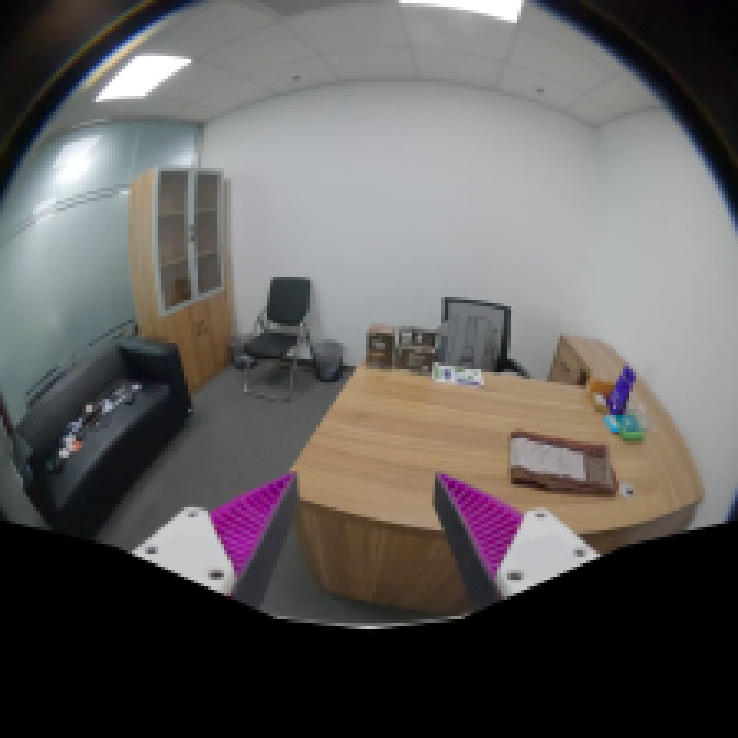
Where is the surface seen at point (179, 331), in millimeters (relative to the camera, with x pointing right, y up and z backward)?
(-1438, 280, -1829)

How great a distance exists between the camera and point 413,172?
1651mm

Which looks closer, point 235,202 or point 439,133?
point 439,133

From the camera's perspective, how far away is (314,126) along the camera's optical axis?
1.579 metres

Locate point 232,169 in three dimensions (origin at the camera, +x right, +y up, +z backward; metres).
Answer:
(-1.201, 1.737, -1.848)

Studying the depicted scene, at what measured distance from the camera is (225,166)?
1838 mm

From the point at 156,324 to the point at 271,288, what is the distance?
1004 millimetres

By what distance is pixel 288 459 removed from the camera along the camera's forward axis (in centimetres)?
160.8

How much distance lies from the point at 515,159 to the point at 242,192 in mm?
2178

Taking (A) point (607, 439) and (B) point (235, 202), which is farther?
(B) point (235, 202)

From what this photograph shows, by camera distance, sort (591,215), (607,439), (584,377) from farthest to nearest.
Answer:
(591,215) → (584,377) → (607,439)

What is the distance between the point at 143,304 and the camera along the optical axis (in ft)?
5.166

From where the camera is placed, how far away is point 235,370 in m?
2.507

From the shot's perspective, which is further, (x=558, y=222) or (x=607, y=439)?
(x=558, y=222)

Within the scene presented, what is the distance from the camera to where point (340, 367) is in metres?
2.460

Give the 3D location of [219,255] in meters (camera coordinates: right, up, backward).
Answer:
(-1.283, 0.961, -2.086)

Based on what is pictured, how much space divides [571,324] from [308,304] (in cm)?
210.1

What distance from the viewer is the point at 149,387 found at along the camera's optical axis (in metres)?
1.450

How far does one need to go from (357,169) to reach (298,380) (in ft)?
5.767

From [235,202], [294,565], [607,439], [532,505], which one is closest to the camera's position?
[532,505]

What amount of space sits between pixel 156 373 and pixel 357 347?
1564 millimetres

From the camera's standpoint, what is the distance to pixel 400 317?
2166 millimetres

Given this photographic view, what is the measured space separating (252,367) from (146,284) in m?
1.306
